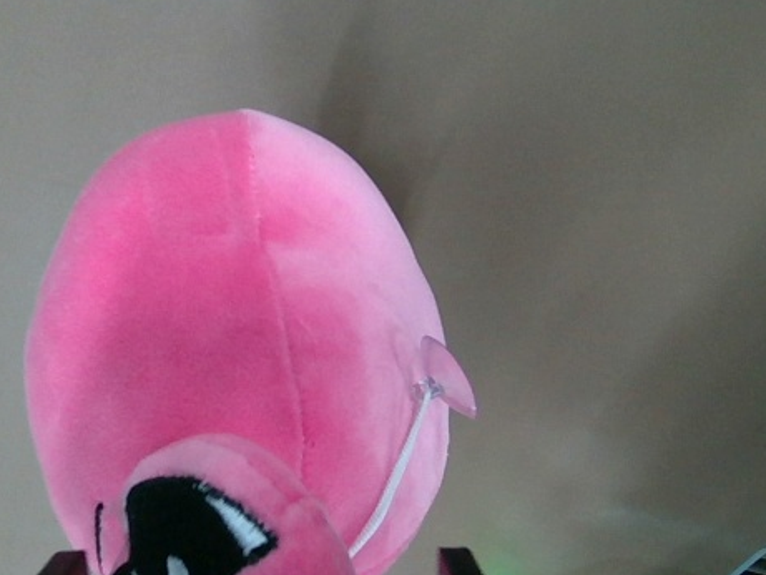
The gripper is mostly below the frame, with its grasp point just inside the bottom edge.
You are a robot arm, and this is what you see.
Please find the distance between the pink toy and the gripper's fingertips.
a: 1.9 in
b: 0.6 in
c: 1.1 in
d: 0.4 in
a
